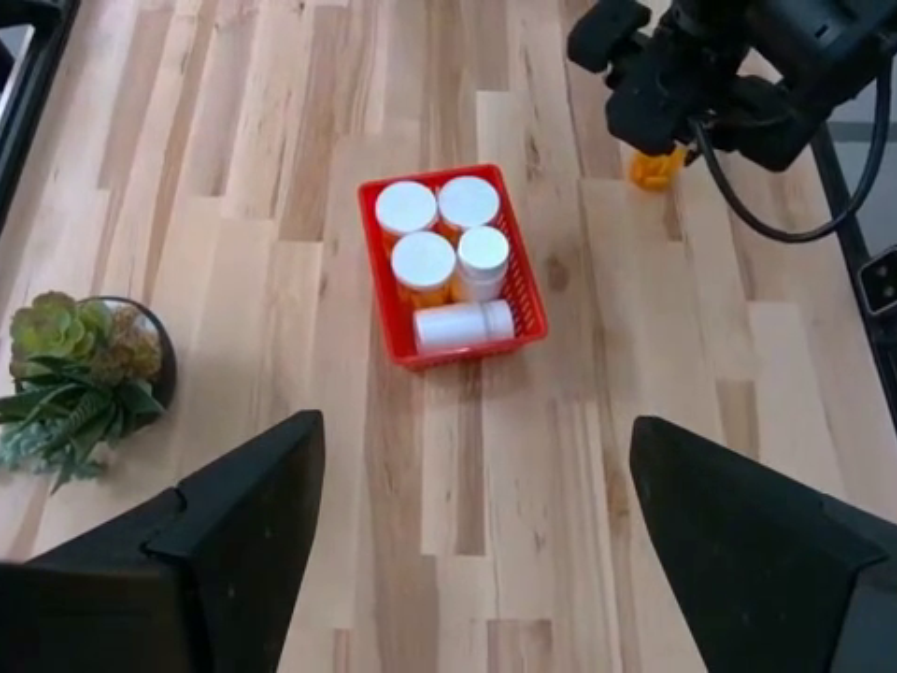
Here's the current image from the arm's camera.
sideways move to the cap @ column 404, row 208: Left 1.2 inches.
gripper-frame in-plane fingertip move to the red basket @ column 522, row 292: Right 2.2 inches, then down 2.4 inches.
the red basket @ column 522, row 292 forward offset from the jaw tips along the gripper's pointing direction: 13.2 inches.
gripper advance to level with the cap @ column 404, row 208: 14.0 inches.
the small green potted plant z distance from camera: 14.5 inches.
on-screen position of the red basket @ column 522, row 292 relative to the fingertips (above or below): Above.
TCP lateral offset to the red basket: Right 2.2 inches.
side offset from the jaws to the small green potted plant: Left 8.6 inches.
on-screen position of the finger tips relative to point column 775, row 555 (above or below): Above.
